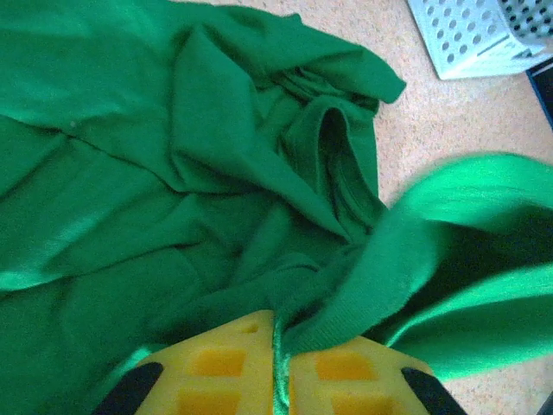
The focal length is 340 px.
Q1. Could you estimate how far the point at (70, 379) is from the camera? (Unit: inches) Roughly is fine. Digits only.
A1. 7

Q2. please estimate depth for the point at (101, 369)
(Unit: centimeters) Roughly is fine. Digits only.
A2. 17

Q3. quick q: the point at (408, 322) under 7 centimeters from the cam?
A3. No.

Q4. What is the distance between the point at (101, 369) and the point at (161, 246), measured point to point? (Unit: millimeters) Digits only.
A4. 68

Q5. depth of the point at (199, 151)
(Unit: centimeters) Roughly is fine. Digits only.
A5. 19

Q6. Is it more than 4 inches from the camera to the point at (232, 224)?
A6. Yes.

